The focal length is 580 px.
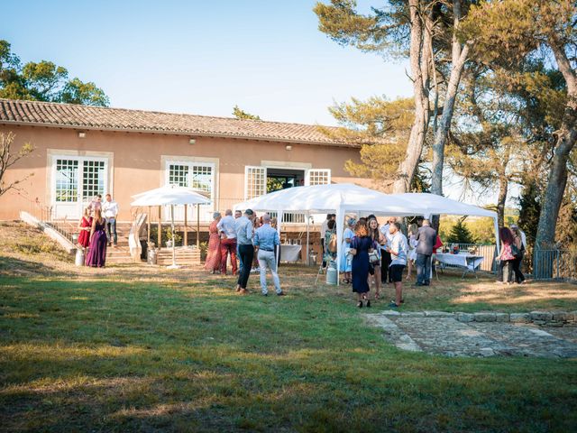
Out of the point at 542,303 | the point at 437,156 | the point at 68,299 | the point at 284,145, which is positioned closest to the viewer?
the point at 68,299

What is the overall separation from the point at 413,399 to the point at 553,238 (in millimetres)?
15189

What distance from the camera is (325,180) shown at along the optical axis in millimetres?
23891

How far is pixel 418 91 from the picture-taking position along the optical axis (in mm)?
19344

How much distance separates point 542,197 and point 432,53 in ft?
24.6

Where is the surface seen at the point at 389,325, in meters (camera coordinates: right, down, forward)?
(1.54, 1.66, 8.86)

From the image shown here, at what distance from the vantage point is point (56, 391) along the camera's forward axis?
4586 millimetres

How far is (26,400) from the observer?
14.4ft

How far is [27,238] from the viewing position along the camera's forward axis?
53.8 ft

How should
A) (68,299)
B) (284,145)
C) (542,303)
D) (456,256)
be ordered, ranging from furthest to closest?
(284,145) → (456,256) → (542,303) → (68,299)

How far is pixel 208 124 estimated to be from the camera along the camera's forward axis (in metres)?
23.2

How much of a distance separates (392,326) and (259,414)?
189 inches

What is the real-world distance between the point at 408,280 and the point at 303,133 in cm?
1070

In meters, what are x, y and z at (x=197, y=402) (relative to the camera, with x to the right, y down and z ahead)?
(-0.71, 1.45, 4.51)

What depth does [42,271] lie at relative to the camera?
12312mm

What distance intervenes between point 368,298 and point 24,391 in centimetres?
695

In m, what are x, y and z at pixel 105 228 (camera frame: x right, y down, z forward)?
(-4.66, 0.31, 14.77)

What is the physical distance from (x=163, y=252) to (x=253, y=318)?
1006 centimetres

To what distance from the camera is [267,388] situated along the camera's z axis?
16.2ft

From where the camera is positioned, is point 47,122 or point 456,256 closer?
point 456,256

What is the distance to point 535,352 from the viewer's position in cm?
750

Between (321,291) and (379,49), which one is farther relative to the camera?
(379,49)

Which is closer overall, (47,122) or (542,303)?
(542,303)
